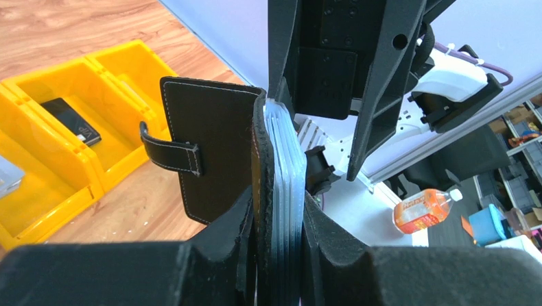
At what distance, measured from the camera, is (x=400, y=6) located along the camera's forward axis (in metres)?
0.16

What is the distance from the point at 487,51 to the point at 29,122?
877 mm

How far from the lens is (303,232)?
0.313 feet

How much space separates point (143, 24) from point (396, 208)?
875mm

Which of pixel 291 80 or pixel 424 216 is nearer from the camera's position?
pixel 291 80

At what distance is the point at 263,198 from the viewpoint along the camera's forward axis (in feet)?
0.29

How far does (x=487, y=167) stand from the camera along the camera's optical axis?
217.3cm

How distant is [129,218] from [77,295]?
475mm

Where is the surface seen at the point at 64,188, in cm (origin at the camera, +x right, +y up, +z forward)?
(-29.0, -5.0, 42.3)

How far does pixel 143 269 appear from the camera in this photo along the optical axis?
3.4 cm

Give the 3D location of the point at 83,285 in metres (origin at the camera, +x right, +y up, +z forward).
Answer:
(-0.020, -0.014, 0.032)

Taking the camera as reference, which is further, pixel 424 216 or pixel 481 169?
pixel 481 169

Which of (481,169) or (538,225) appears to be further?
(538,225)

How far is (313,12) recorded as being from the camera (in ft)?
0.62

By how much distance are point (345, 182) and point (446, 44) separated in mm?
440

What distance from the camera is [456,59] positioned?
399 millimetres

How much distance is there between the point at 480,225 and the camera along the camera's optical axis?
11.724ft

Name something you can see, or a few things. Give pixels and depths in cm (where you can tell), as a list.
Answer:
- small black block (72, 120): 45.8 cm
- black card holder (216, 135)
